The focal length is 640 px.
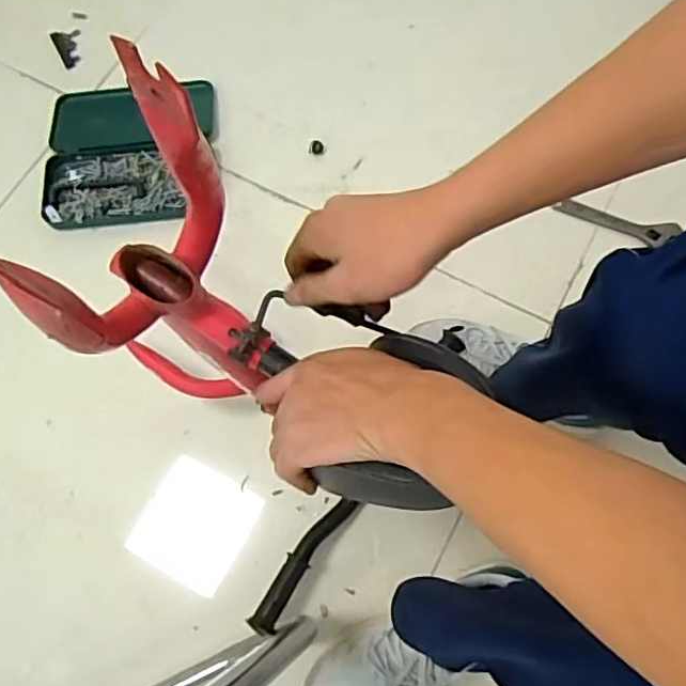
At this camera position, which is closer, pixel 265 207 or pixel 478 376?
pixel 478 376

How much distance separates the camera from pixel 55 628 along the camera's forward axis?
77.5cm

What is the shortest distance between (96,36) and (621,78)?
1002mm

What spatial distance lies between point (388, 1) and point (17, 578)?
1017mm

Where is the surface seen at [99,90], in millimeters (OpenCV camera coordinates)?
(-382, -399, 1011)

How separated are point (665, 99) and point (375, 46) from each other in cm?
83.4

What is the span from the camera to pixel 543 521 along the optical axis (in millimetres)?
241

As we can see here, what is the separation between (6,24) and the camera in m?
1.050

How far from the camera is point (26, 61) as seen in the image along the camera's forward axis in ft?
3.405

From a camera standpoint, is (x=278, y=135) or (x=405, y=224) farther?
(x=278, y=135)

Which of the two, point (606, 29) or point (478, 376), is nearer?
point (478, 376)

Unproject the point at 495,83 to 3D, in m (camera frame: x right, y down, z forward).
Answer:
(0.243, -0.414, 0.996)

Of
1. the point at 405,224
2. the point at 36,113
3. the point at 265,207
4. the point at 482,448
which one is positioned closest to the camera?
the point at 482,448

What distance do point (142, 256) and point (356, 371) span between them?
7.05 inches

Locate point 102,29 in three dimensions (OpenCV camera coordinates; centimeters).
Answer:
(-39.6, -51.7, 105.3)

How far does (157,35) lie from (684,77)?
0.972 m

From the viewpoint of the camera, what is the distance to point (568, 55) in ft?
3.262

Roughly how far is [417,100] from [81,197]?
52.7cm

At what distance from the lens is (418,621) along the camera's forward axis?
54.1cm

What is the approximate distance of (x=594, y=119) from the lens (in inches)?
11.68

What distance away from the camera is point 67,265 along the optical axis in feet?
3.057

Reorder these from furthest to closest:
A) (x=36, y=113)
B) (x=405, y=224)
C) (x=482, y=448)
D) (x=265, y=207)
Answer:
(x=36, y=113), (x=265, y=207), (x=405, y=224), (x=482, y=448)

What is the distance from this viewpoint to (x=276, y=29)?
1.041 meters
